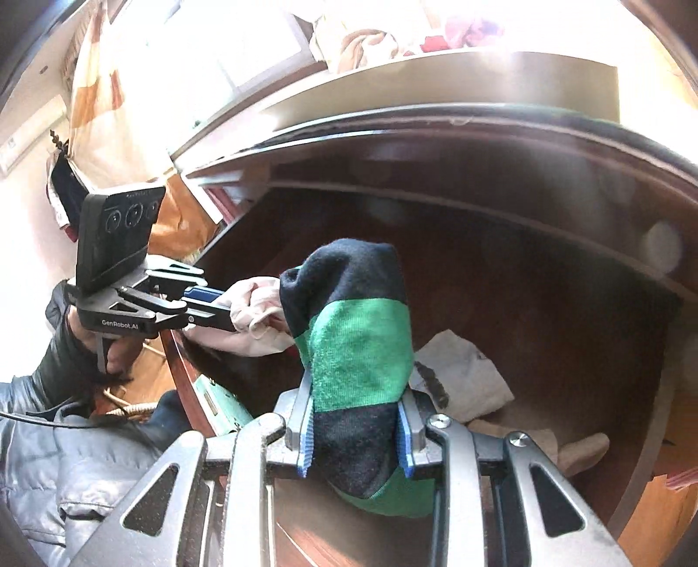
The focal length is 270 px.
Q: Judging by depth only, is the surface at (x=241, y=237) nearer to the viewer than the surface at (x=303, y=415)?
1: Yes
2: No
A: 2
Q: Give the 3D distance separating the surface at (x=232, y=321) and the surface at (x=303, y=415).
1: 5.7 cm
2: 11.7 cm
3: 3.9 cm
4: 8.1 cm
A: 2
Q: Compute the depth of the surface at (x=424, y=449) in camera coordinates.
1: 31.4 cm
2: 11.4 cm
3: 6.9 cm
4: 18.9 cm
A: 3
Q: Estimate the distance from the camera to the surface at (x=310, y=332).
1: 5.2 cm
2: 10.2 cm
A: 2
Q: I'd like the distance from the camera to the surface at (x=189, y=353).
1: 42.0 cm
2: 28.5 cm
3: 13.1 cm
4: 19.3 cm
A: 4
